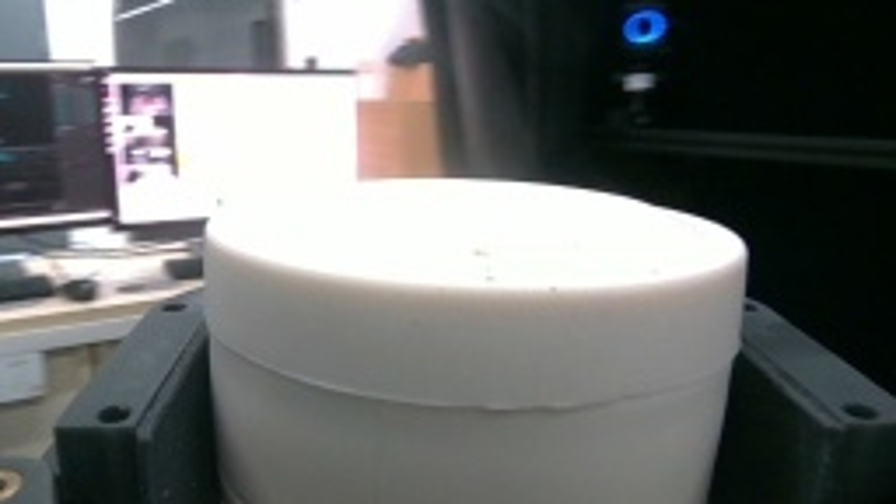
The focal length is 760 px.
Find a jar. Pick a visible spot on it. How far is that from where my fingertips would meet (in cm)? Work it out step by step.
Where the fingertips would meet: pixel (442, 338), depth ≈ 11.4 cm
Jar: pixel (470, 393), depth ≈ 6.2 cm
Ahead = object depth - fingertip depth = 6.2 - 11.4 = -5.2 cm
Right of the fingertips ≈ -0.2 cm
Down from the fingertips ≈ 0.1 cm
Distance = √(ahead² + right² + down²) = √((-5.2)² + (-0.2)² + 0.1²) = 5.2 cm
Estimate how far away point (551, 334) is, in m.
0.061
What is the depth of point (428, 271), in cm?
6.3
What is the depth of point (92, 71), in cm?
160.0
